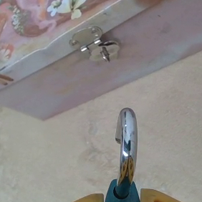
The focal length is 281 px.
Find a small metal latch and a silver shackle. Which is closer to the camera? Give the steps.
Small metal latch: pixel (97, 48), depth ~ 18.4 cm
Silver shackle: pixel (126, 139), depth ~ 8.2 cm
Compare the depths: 8.2 < 18.4
Answer: silver shackle
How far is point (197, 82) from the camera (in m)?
0.21
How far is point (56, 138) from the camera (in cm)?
26.5
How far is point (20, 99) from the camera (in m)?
0.23
